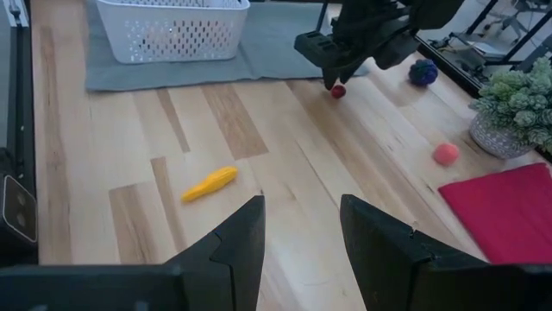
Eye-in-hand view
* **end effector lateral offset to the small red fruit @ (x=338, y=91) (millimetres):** 87 right
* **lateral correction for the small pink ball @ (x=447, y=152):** right
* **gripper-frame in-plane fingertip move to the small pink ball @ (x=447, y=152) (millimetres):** 236 right; 79 down
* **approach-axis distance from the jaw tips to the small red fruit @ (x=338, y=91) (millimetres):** 361
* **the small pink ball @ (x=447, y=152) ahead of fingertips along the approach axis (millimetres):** 284
